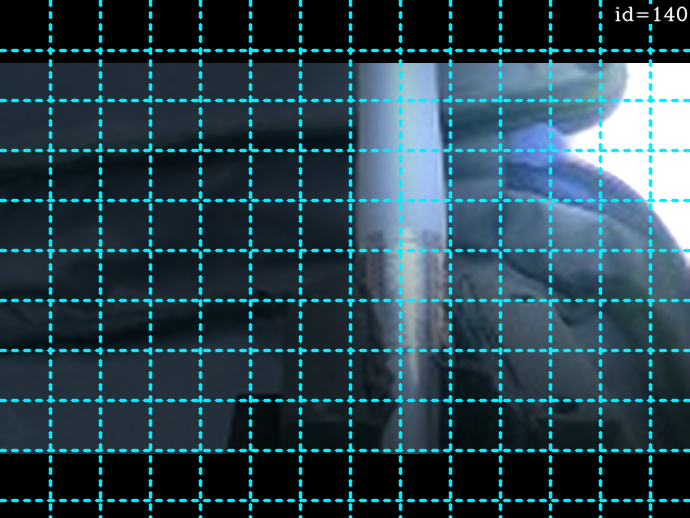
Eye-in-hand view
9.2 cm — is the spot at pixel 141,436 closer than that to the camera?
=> No.
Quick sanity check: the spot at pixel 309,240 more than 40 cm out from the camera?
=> No.
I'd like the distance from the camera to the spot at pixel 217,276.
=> Roughly 21.1 cm.
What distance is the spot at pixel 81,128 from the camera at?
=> Roughly 19.9 cm.
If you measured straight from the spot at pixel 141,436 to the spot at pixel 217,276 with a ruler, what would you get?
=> Roughly 4.2 cm.
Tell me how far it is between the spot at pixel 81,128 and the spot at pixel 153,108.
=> Roughly 1.7 cm.
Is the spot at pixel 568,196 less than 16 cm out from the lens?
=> No.
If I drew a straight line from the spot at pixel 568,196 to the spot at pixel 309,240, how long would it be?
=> Roughly 6.2 cm.
